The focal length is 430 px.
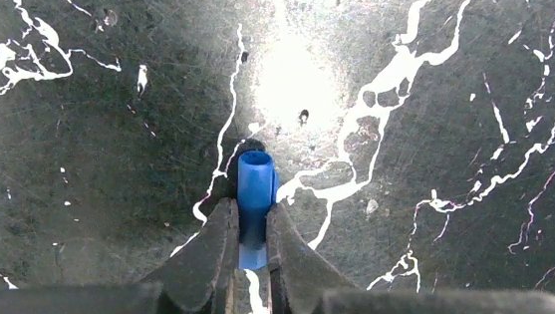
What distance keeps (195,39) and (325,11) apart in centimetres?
3.8

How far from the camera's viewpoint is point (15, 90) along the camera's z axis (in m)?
0.12

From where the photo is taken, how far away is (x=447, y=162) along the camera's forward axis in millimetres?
159

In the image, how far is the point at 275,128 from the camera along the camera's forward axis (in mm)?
138

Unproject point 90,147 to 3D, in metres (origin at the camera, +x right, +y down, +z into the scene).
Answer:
(-0.057, -0.003, 0.128)

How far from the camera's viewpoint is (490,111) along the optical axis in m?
0.15

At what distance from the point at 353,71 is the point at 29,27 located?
92mm

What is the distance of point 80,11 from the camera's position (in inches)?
4.34

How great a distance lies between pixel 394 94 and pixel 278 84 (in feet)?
0.13

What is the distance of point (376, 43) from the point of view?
131mm

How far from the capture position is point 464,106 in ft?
0.49

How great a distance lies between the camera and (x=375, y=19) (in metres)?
0.13

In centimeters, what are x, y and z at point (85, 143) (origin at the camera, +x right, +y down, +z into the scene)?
(-5.8, -0.4, 12.7)

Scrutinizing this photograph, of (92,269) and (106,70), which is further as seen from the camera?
(92,269)

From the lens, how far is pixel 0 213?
0.13m

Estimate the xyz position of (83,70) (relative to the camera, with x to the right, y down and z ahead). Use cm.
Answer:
(-5.4, -2.4, 11.7)

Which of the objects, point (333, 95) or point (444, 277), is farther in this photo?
point (444, 277)

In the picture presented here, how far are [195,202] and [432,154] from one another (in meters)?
0.09

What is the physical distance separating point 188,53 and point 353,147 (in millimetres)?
63

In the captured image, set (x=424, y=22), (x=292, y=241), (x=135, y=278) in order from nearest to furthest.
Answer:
(x=292, y=241), (x=424, y=22), (x=135, y=278)

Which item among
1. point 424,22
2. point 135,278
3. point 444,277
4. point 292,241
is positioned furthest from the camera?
point 444,277
